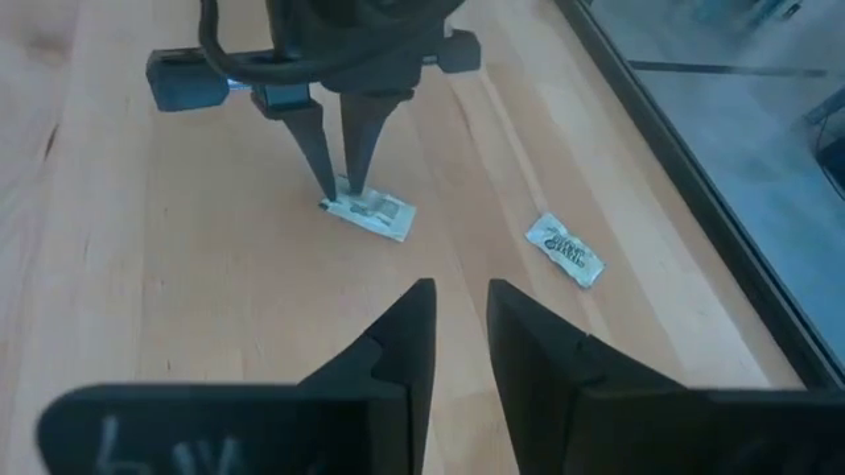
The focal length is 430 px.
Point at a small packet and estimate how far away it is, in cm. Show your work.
Location: (568, 251)
Opposite edges: (535, 223), (597, 278)
Size in pixels = sqrt((597 - 535)^2 + (278 - 223)^2) = 83 px
True size: about 6.1 cm
Depth = focal length * true size / size in pixels = 430 * 6.1 / 83 = 31.6 cm
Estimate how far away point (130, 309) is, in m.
0.23
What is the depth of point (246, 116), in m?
0.31
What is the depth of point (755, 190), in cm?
190.6
